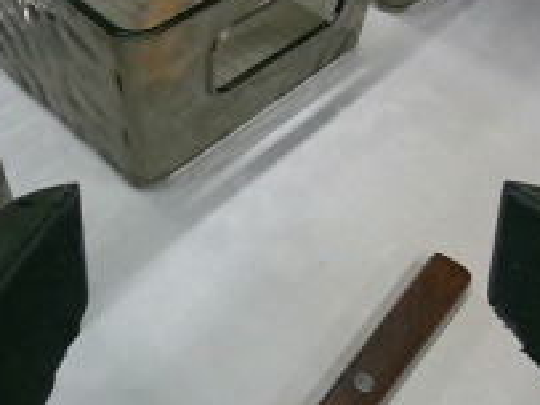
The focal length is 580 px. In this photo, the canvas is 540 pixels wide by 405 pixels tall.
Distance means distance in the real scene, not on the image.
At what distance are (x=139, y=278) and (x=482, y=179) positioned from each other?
15.1 cm

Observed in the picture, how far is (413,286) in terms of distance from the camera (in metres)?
0.206

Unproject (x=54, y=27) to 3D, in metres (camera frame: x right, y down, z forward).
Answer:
(-0.077, -0.062, 0.199)

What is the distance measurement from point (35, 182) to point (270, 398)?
0.406ft

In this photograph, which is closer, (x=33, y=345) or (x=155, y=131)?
(x=33, y=345)

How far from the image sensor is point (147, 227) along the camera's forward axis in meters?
0.220

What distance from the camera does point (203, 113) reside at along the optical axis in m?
0.223

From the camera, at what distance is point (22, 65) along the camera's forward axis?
0.238m

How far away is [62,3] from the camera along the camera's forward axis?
0.601 ft

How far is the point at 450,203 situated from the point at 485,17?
0.147 meters

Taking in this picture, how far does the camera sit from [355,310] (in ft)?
0.684

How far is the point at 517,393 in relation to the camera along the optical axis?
197mm

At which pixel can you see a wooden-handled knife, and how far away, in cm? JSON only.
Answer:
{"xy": [373, 369], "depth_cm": 18.6}

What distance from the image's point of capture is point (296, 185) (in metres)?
0.241

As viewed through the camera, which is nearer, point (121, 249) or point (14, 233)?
point (14, 233)

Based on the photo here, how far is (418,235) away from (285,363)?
77 mm

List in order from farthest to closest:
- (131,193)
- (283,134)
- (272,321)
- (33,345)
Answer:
(283,134) > (131,193) > (272,321) > (33,345)

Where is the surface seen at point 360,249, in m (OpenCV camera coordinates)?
(0.034, 0.018, 0.225)
